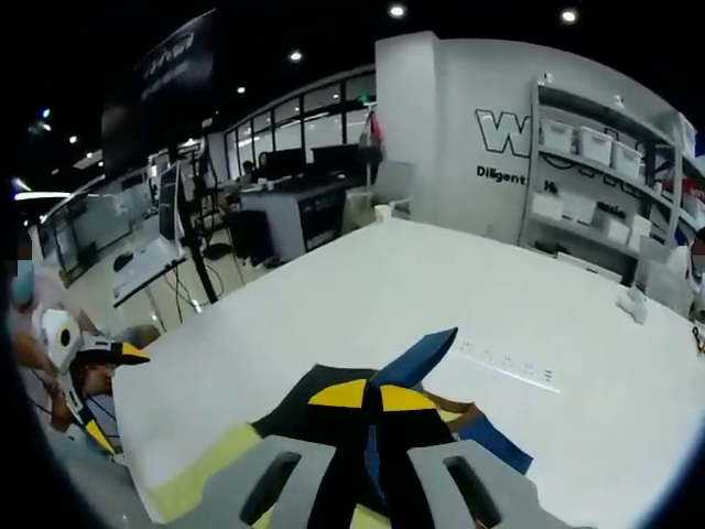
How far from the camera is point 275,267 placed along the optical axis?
232.0cm

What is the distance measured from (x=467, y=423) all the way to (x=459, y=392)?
0.190ft

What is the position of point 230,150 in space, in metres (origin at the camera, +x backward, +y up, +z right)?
(-4.974, 3.457, -3.723)

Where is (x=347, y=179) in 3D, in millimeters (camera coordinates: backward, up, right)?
(-2413, 1062, -198)

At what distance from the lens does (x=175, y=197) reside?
0.407 m

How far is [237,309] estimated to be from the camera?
1.599 feet

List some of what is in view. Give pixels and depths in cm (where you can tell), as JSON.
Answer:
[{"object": "dark garment", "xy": [308, 413]}, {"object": "template", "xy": [209, 468]}, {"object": "blue fabric", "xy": [413, 358], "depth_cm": 13.1}]

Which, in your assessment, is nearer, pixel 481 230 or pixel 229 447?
pixel 229 447

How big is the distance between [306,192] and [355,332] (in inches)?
74.32

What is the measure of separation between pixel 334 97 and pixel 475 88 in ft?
7.704

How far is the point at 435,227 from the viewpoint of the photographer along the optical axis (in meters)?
0.931

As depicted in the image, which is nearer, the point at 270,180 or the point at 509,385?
the point at 509,385

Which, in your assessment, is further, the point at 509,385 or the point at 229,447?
the point at 509,385

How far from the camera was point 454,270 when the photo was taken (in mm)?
614

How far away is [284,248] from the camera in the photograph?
7.698ft

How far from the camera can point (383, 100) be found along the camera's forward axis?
2003mm

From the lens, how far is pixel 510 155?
5.810 ft

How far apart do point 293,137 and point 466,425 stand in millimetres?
4837
